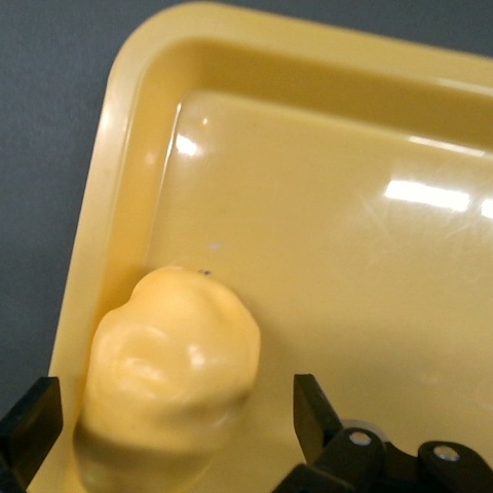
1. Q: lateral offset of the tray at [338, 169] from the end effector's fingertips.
73 millimetres right
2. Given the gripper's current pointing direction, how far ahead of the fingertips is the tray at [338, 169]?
29 millimetres
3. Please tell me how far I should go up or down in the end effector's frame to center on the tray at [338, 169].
98 millimetres up
